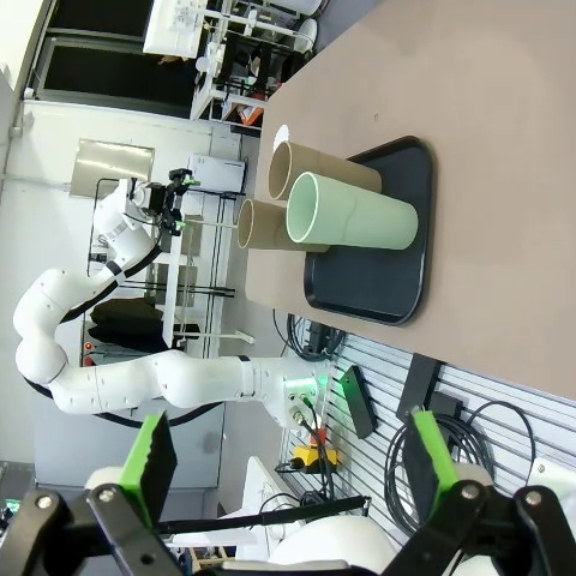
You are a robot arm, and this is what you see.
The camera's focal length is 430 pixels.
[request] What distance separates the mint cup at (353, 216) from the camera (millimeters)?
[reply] 496mm
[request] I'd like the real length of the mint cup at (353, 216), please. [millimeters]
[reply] 173mm
